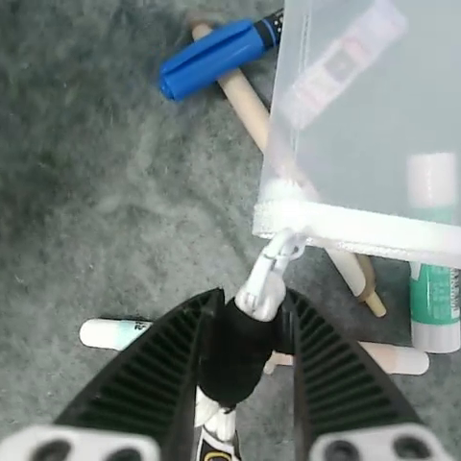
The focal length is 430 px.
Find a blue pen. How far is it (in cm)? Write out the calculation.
Position in the image: (219, 59)
Edge pixels: (159, 85), (282, 19)
Apparent span = √((282 - 159)² + (85 - 19)²) = 140 px
Real span ≈ 5.7 cm
Distance from the camera = focal length × real span / apparent span = 430 × 5.7 / 140 = 17.5 cm
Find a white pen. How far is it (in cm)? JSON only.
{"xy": [118, 334], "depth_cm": 17.5}
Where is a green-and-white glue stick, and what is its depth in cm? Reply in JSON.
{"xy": [435, 311], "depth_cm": 17.8}
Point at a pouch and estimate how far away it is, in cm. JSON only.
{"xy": [410, 106], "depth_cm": 18.4}
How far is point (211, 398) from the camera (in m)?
0.128
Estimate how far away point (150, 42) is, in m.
0.176
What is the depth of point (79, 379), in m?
0.185
